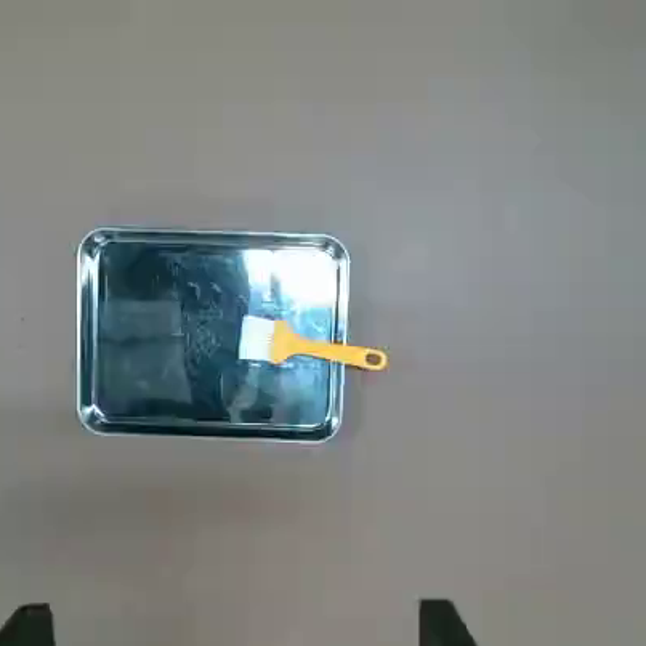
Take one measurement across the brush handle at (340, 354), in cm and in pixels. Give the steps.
Physical size ≈ 9.2 cm
Edge pixels: (294, 347), (386, 361)
Size in the image = √((386 - 294)² + (361 - 347)²) = 93 px
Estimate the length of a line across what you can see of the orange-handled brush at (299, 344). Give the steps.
Physical size ≈ 14.6 cm
Edge pixels: (240, 336), (386, 357)
Size in the image = √((386 - 240)² + (357 - 336)²) = 148 px
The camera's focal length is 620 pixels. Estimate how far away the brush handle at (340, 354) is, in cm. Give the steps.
Distance = focal length · physical size / size in the image = 620 · 9.2 / 93 = 61.3 cm
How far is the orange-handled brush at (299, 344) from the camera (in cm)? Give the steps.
Distance = focal length · physical size / size in the image = 620 · 14.6 / 148 = 61.2 cm
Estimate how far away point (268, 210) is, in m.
0.613
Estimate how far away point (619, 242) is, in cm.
60.8
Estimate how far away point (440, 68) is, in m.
0.593
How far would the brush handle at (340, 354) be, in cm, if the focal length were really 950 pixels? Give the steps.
Distance = focal length · physical size / size in the image = 950 · 9.2 / 93 = 94.0 cm
